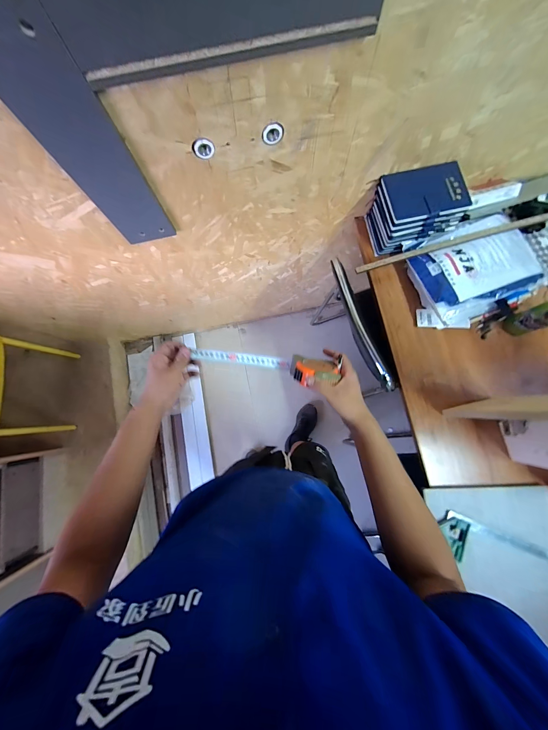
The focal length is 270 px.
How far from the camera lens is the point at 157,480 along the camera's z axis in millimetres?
1362

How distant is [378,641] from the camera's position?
200 mm

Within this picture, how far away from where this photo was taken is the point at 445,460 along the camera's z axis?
0.74m

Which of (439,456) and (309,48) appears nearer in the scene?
(309,48)

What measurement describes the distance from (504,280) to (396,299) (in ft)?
0.86

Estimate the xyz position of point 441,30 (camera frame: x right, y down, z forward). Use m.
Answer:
(0.280, -0.560, 0.453)

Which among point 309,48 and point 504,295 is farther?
point 504,295

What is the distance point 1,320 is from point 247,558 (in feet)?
4.47

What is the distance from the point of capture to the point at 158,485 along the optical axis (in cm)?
135.6

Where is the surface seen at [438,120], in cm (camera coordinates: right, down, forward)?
(36.8, -54.7, 60.6)

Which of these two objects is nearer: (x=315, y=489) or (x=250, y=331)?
(x=315, y=489)

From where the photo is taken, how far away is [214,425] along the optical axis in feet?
4.69

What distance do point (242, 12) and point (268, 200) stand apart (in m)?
0.33

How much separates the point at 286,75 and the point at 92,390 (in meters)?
1.40

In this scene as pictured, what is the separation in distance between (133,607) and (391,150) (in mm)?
939

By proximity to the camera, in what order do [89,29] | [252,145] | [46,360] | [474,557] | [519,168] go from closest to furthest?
1. [89,29]
2. [252,145]
3. [474,557]
4. [519,168]
5. [46,360]

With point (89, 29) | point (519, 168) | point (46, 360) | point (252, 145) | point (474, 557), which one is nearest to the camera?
point (89, 29)

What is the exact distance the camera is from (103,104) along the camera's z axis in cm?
45.5

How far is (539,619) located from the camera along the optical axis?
2.157 ft

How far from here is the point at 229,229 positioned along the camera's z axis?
0.81 metres

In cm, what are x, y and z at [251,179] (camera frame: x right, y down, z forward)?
(-5.5, -45.4, 66.3)

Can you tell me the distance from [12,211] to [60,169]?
19.3 centimetres

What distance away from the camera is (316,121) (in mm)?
558
